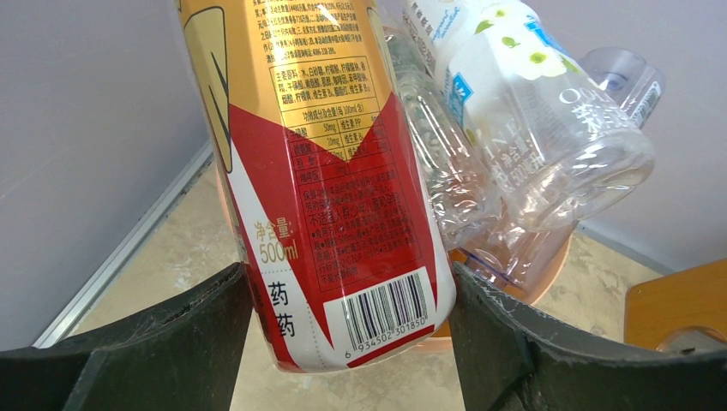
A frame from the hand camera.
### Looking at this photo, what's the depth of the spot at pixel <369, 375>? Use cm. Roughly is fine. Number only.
40

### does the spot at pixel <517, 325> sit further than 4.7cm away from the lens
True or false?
true

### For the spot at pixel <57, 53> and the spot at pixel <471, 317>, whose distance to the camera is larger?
spot at pixel <57, 53>

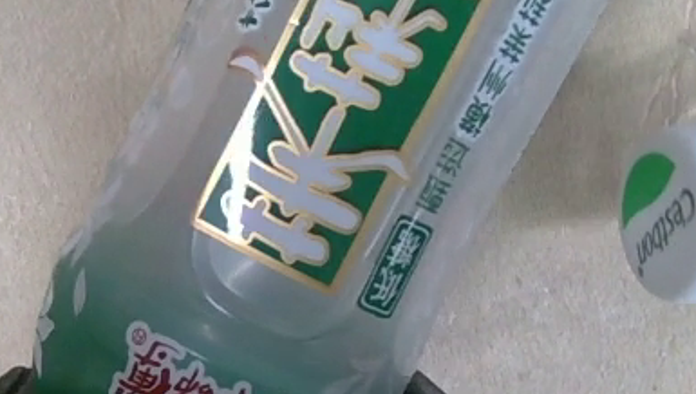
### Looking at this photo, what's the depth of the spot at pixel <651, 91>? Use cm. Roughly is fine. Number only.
18

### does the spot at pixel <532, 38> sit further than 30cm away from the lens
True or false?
false

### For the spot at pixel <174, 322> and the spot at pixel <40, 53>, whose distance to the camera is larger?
spot at pixel <40, 53>

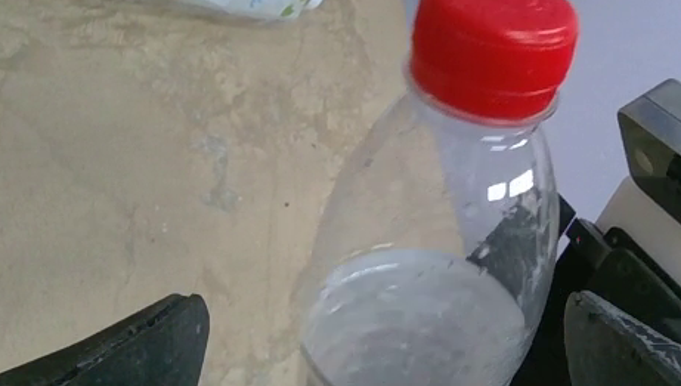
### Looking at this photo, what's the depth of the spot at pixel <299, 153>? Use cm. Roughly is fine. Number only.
54

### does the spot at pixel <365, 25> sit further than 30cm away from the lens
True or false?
true

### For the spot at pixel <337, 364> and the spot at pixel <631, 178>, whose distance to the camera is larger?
spot at pixel <631, 178>

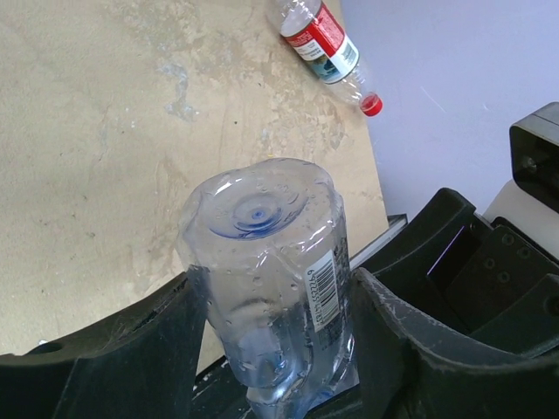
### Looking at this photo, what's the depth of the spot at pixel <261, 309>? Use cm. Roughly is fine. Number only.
12

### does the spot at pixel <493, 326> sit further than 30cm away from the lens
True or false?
false

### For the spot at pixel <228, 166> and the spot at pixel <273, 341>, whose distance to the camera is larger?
spot at pixel <228, 166>

